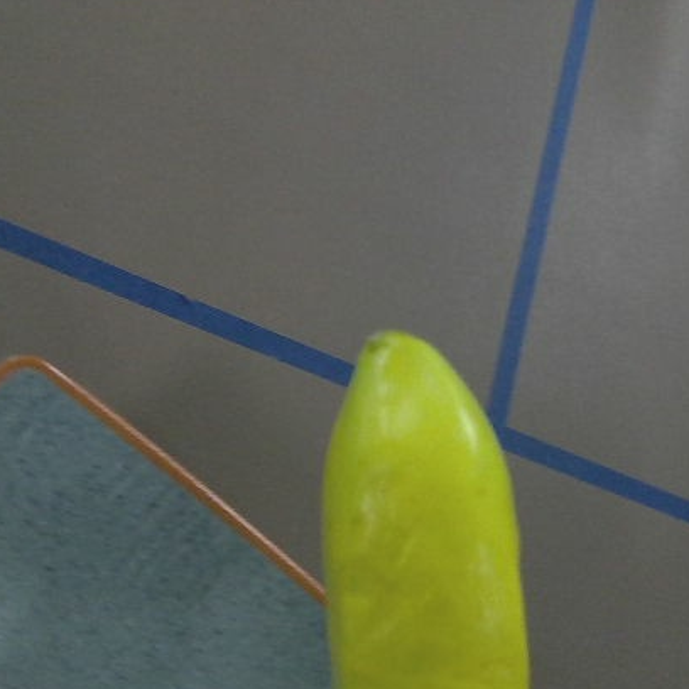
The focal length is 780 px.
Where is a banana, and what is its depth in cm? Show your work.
Location: (428, 586)
Opposite edges: (325, 571), (519, 566)
Apparent span = √((519 − 325)² + (571 − 566)²) = 194 px
Actual span ≈ 3.6 cm
Distance from the camera = focal length × actual span / apparent span = 780 × 3.6 / 194 = 14.5 cm
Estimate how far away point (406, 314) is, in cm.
32.9
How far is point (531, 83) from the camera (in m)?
0.381
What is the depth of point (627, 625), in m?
0.338
